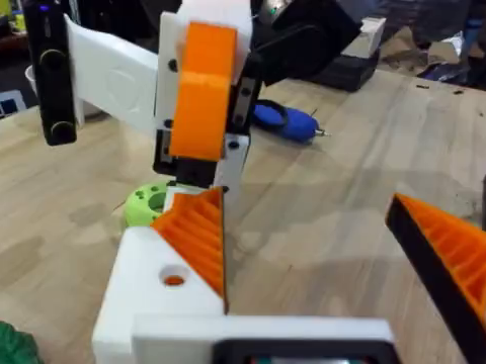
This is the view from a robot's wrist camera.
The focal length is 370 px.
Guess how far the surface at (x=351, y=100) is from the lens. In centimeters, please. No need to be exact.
75 cm
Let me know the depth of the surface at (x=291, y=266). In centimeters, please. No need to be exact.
38 cm
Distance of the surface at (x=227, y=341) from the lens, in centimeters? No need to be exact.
12 cm
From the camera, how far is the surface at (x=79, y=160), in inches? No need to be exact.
20 in
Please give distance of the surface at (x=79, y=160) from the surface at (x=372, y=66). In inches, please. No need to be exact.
26 in
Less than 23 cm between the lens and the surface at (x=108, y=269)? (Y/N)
N
